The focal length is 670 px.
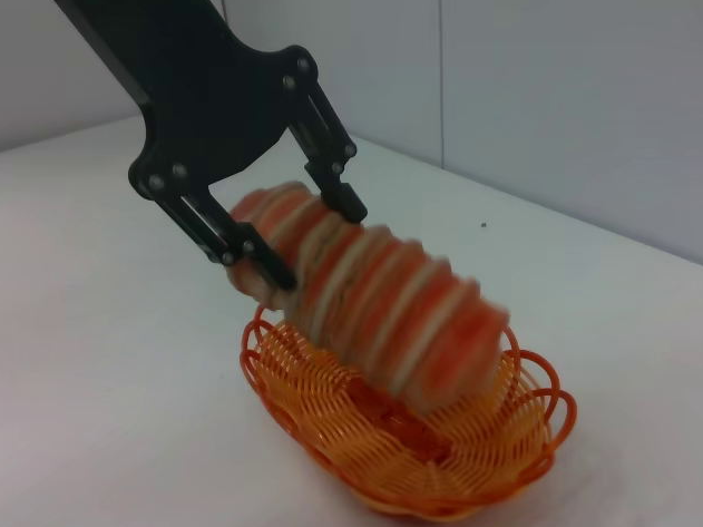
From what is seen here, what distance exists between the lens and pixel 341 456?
33.7 cm

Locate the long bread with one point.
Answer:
[379, 314]

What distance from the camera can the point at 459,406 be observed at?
356 millimetres

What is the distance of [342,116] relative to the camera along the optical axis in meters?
0.789

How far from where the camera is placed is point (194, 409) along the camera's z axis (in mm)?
387

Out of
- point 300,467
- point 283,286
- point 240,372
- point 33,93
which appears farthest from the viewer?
point 33,93

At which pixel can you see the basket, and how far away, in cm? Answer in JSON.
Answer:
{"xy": [412, 452], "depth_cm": 33.5}

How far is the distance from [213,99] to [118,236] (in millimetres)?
408

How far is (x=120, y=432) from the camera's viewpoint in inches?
14.78

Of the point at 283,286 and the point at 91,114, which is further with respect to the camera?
the point at 91,114

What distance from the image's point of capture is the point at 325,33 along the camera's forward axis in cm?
75.3

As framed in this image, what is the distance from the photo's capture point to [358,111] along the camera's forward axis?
758 mm

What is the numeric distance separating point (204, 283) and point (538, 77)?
0.305 metres

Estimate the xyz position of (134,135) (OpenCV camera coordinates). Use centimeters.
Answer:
(-27.0, -16.0, 84.8)

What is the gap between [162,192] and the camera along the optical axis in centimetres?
22.3

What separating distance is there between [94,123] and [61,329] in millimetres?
500

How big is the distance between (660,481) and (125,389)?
0.295 meters

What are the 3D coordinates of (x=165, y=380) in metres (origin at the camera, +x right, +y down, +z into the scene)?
(-0.113, 0.071, 0.413)

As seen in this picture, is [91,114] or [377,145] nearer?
[377,145]
